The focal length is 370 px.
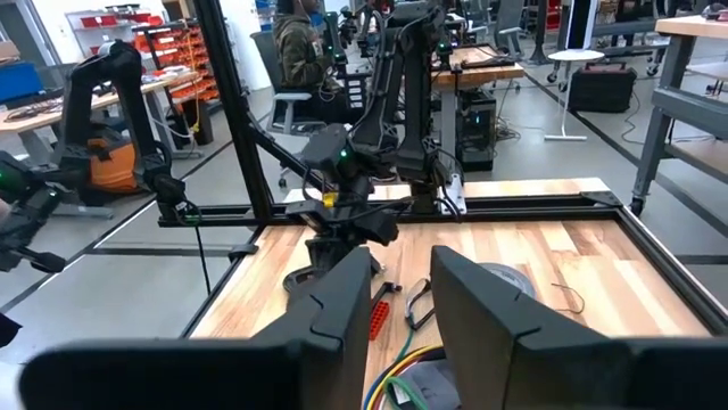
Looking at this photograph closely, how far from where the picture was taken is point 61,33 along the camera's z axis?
3.995 metres

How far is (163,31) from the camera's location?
175.34 inches

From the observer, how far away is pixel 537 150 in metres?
2.979

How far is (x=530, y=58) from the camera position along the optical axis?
17.603 feet

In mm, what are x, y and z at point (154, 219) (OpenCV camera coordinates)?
(-1526, 127, 2675)

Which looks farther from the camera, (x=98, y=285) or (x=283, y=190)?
(x=283, y=190)

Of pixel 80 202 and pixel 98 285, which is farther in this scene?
pixel 80 202

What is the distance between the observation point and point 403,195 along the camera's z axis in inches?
34.63

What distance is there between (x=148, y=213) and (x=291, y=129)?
1.265 meters

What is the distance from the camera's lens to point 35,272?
221.9 cm

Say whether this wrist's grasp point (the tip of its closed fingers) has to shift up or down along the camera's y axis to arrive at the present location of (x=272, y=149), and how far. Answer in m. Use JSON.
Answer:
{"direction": "up", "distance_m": 0.125}

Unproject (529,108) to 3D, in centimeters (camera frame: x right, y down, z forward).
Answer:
(181.7, -101.4, 400.2)

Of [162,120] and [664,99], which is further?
[162,120]

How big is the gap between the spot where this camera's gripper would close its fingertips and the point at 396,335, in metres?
0.453

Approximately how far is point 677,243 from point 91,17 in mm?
5685

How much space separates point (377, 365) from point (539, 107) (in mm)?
4189

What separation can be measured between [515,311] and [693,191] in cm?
291.0

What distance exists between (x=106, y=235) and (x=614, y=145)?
12.721 ft

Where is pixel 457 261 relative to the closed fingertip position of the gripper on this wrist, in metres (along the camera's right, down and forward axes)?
(0.013, -0.004, -0.019)

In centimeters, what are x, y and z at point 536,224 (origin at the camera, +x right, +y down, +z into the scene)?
(34.3, 4.6, 72.7)

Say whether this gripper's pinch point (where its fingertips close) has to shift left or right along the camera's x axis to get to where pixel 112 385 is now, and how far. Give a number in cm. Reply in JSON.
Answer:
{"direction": "left", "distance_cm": 3.4}

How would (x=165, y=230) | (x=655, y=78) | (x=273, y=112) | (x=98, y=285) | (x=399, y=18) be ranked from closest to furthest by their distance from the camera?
(x=399, y=18)
(x=98, y=285)
(x=165, y=230)
(x=273, y=112)
(x=655, y=78)

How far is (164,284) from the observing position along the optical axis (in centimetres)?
197.4

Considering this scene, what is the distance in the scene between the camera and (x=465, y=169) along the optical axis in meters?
2.812

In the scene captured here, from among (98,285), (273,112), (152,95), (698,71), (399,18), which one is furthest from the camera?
(152,95)

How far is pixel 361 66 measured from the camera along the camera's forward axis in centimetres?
236.8

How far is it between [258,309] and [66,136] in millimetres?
467
